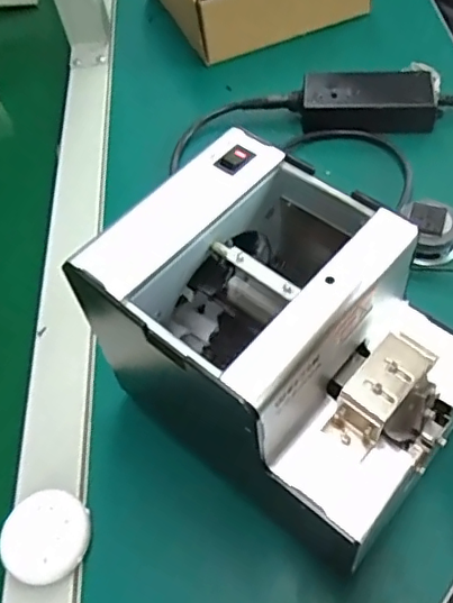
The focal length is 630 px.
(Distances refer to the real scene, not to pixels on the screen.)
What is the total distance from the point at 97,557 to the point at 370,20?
0.577 metres

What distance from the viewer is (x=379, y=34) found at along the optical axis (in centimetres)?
65.7

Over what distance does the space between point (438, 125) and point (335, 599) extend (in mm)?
398

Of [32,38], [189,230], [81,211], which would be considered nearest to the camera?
[189,230]

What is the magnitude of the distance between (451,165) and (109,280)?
368mm

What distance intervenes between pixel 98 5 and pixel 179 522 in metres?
0.521

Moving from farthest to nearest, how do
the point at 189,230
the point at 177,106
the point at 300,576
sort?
the point at 177,106, the point at 300,576, the point at 189,230

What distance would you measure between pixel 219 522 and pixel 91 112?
40.6 centimetres

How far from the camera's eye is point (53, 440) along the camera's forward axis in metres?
0.417

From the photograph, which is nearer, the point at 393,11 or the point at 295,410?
the point at 295,410

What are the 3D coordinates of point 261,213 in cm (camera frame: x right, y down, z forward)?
(2.0, -5.0, 35.5)

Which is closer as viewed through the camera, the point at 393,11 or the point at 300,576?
the point at 300,576

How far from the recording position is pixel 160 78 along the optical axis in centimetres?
64.7

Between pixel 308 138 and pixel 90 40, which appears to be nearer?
pixel 308 138

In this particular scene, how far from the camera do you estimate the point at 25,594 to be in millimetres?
364

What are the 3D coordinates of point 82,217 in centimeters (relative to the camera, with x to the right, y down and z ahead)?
(-12.2, -7.2, 54.0)

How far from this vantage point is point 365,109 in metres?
0.535

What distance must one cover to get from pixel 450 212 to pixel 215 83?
290 millimetres

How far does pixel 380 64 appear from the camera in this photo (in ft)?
2.180

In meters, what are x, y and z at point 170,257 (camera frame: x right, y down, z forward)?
(-0.028, -0.022, 0.315)

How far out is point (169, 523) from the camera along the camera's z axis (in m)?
0.387

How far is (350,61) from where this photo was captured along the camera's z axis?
66.4 centimetres

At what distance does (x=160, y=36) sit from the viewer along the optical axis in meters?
0.679
